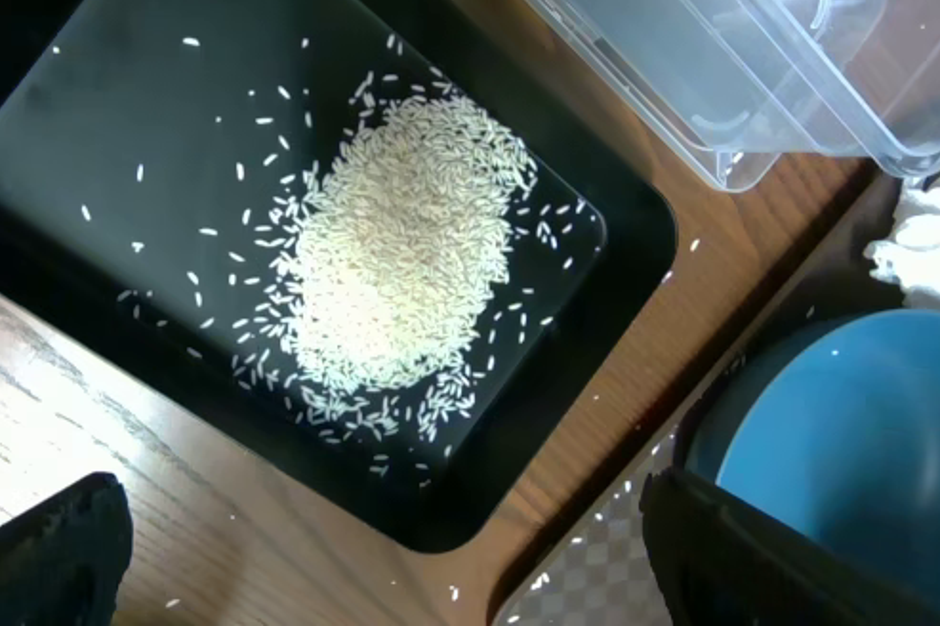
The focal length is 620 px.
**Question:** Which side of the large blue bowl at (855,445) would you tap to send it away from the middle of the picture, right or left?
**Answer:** left

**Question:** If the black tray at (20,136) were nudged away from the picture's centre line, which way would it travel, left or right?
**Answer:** left

